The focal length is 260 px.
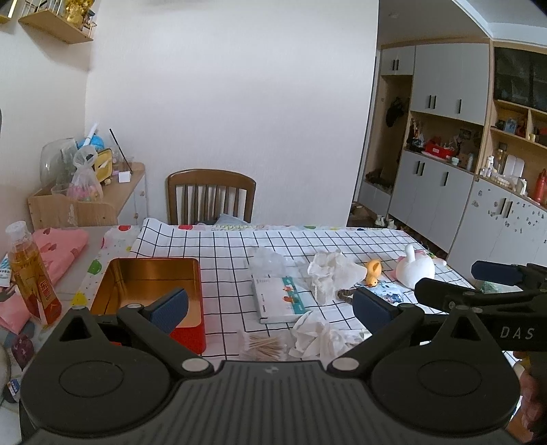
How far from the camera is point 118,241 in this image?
596mm

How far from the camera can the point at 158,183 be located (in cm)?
127.6

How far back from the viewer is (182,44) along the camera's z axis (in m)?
0.99

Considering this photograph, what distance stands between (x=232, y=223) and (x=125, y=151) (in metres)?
0.69

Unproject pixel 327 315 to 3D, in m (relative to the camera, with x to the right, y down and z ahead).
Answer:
(0.109, 0.170, 0.474)

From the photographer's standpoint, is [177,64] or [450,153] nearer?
[177,64]

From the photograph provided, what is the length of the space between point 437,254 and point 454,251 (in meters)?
0.26

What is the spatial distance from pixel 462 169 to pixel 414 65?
4.386ft

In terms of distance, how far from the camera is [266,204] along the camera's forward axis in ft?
4.99

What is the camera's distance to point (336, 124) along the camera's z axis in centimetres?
142.5

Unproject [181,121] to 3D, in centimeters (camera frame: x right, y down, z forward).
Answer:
(-46.2, -55.1, 117.4)

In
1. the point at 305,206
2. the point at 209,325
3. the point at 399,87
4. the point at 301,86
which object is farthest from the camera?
the point at 399,87

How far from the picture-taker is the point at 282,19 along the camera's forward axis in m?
1.06

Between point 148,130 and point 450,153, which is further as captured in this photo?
point 450,153

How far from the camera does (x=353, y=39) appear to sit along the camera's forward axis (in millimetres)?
1198

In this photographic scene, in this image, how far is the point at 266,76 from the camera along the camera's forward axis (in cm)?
119.5

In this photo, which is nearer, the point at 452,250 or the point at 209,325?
the point at 209,325

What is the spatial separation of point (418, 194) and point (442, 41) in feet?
5.81

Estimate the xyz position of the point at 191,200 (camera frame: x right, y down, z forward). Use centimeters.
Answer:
(-43.3, -15.5, 133.8)

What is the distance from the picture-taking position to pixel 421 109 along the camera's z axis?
2.22 metres

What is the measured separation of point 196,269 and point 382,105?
3.44 meters

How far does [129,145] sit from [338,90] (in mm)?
1219

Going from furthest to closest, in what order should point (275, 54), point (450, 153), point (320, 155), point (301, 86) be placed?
point (450, 153)
point (320, 155)
point (301, 86)
point (275, 54)
